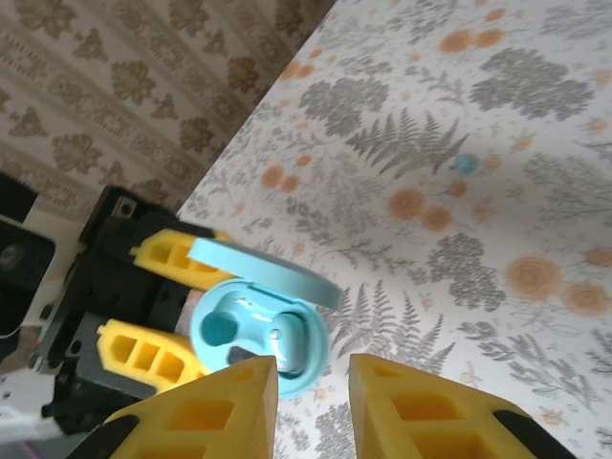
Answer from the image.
Find the distance between the spot at (490,250) and the camera. Report lengths in millimetres. Leave out the unit.
355

Where along the depth axis is the spot at (404,378), counting from the camera, in millimetres? Leave out the unit.
75

Where along the depth axis is the earbud at (289,345), counting from the camera, in millimetres? Leave out the unit.
137

What distance separates the spot at (368,313) from the camera, in millimetres? Leave out the unit.
391

Quick one: depth of the case at (259,335), in millimetres? Leave out the unit.
148

How far is the spot at (524,85) from where the picture was taken, in millimetres? Leave out the unit.
408

